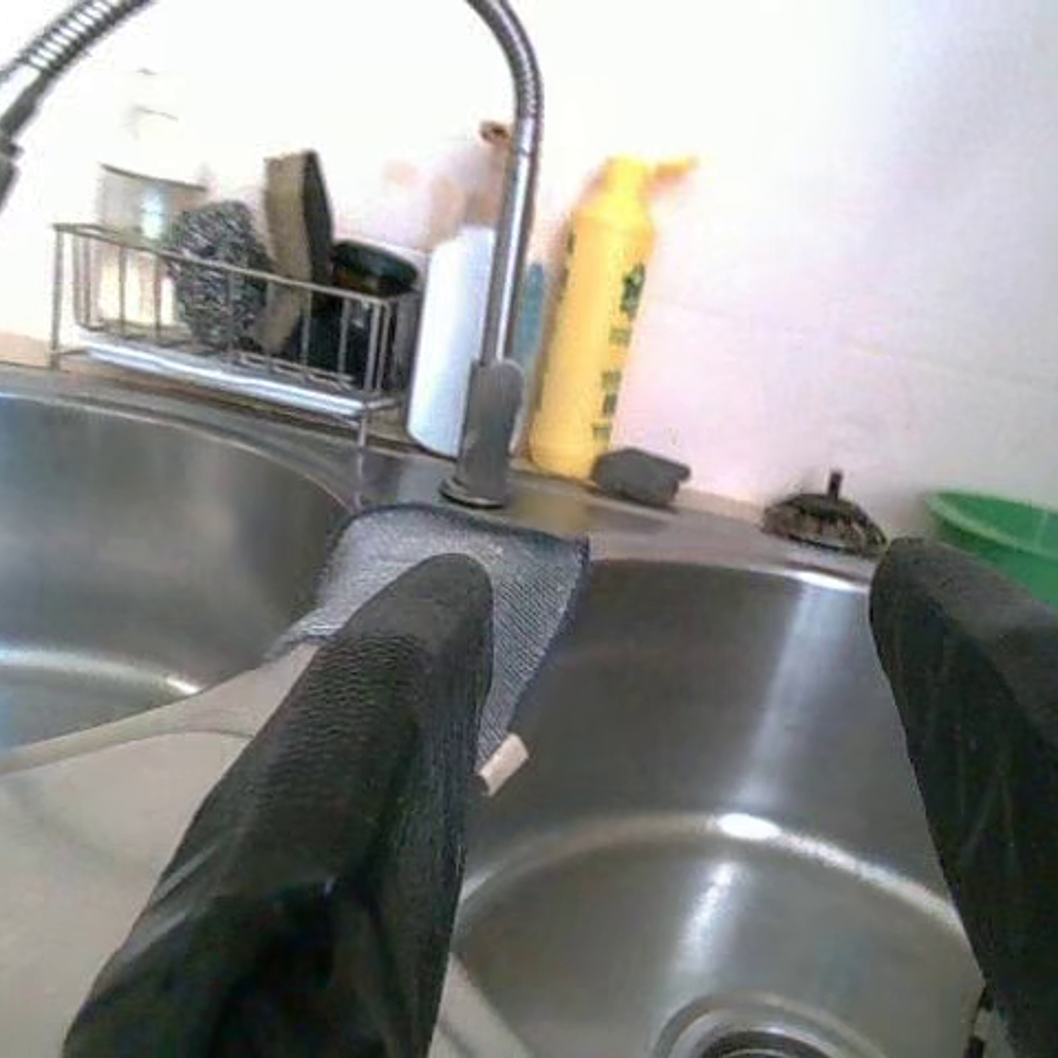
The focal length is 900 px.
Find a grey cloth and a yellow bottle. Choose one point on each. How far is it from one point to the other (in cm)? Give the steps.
Grey cloth: at (536, 571), depth ≈ 40.9 cm
Yellow bottle: at (611, 232), depth ≈ 50.4 cm
Gap across the image ≈ 18.8 cm
Depth gap = 50.4 − 40.9 = 9.5 cm
Total distance = √(gap across the image² + depth gap²) = √(18.8² + 9.5²) = 21.1 cm
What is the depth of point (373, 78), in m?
0.530
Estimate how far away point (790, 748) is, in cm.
48.0
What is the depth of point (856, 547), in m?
0.516
